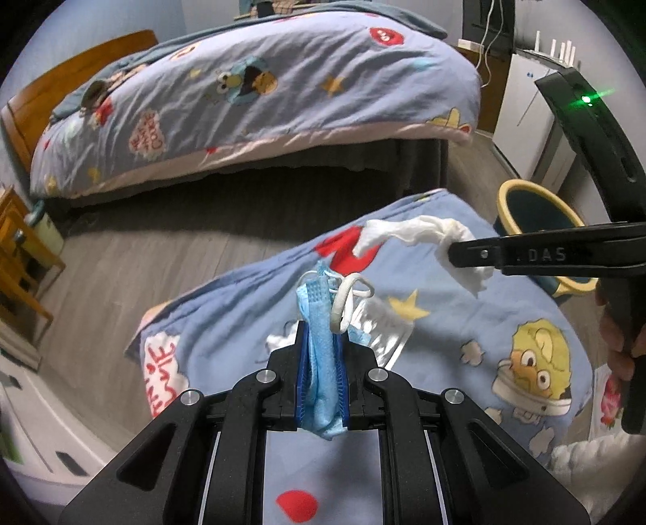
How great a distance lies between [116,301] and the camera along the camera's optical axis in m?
0.551

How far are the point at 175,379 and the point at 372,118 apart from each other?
48.3 centimetres

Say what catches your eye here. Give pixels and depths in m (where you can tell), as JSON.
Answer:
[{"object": "matching blue quilt", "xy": [262, 89], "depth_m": 0.423}, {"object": "blue cartoon blanket", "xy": [464, 322], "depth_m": 0.245}, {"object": "clear plastic wrapper", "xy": [383, 330]}, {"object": "crumpled blue face mask", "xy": [321, 363], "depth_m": 0.093}]

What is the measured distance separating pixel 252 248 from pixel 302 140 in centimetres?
30.6

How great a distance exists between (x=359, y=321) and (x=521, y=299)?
22.5cm

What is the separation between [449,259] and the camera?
0.168 m

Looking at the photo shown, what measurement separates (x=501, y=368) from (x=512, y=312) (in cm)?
7.6

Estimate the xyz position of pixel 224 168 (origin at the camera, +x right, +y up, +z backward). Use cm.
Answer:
(-26.0, 25.9, -58.0)

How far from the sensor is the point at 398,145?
0.483 m

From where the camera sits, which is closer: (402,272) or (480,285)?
(480,285)

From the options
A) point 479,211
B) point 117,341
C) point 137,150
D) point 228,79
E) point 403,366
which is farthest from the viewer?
point 479,211

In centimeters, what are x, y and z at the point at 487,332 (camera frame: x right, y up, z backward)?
(18.9, -7.6, -23.5)

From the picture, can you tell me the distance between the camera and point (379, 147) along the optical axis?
19.55 inches

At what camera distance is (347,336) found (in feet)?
0.338

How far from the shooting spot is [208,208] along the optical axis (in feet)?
2.417

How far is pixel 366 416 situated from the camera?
64mm

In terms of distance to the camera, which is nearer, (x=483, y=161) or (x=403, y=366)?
(x=403, y=366)

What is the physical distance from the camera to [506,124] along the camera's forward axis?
0.759 meters
